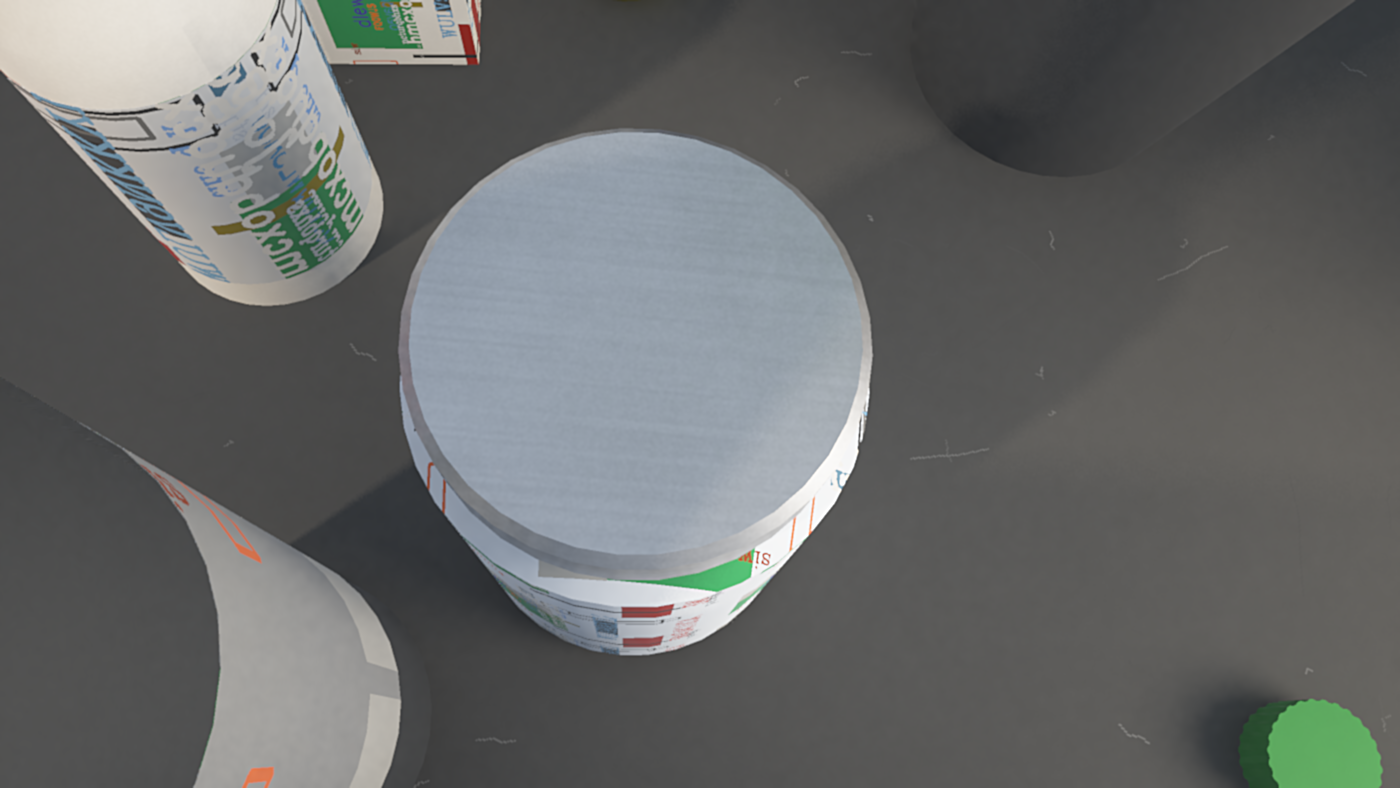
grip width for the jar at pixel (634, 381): 8.1 cm
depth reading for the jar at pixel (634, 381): 17.0 cm
